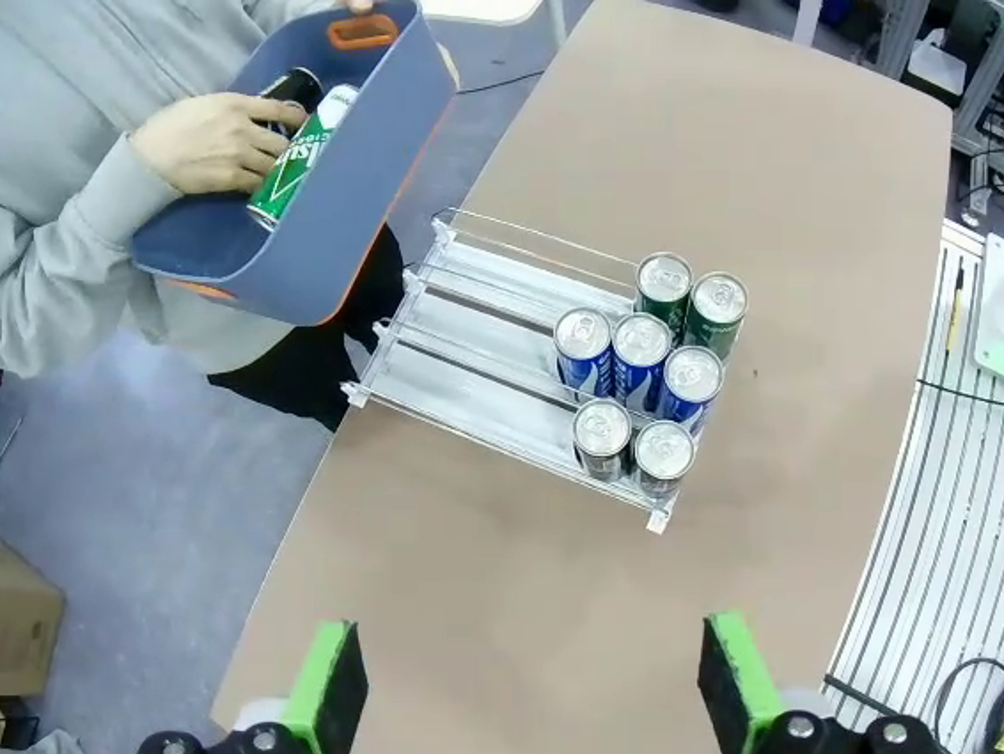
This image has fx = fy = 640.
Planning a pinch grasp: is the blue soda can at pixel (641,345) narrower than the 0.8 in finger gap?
No.

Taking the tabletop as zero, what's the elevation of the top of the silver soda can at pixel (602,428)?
4.9 in.

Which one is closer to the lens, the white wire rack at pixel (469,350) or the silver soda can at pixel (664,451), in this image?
The silver soda can.

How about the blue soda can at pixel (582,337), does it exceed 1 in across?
Yes.

